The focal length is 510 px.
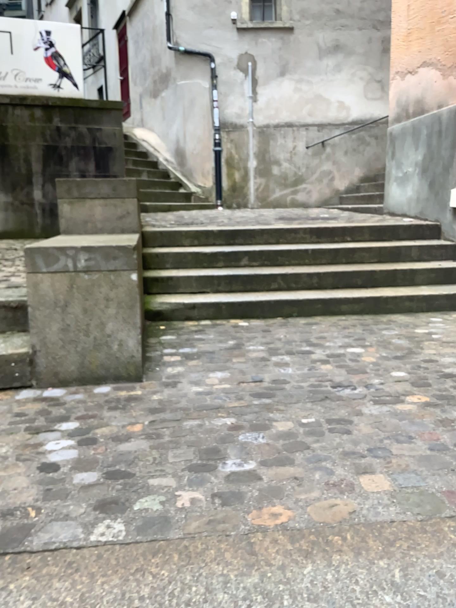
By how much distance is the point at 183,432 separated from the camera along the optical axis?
190 centimetres

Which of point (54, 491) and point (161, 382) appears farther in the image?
point (161, 382)

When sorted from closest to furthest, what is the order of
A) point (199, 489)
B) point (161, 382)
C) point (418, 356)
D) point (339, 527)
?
point (339, 527), point (199, 489), point (161, 382), point (418, 356)

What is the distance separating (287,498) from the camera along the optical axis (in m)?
1.47

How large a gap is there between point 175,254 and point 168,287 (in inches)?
17.0

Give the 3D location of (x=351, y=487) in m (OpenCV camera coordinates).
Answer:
(0.37, 0.56, 1.52)

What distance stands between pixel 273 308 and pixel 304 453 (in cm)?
215

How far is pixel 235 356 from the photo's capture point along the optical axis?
2836 mm

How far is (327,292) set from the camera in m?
4.00

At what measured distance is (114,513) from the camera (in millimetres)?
1411

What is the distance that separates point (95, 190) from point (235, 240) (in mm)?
1583

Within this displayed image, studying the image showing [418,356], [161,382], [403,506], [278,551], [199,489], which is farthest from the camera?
[418,356]

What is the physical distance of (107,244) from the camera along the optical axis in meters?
2.33

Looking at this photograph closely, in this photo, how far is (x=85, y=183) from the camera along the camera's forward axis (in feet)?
10.7

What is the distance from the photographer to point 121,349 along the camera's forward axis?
2432 millimetres

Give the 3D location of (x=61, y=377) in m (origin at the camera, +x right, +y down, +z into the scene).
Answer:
(-0.77, 0.38, 2.40)

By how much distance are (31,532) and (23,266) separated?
131 centimetres

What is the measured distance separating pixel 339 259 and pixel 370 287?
0.46 m

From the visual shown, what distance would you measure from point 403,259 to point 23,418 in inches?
133

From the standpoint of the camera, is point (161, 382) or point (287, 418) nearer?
point (287, 418)

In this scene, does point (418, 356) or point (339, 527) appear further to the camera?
point (418, 356)

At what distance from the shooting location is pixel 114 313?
7.85ft

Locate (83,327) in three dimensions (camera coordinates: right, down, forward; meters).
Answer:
(-0.67, 0.14, 2.38)
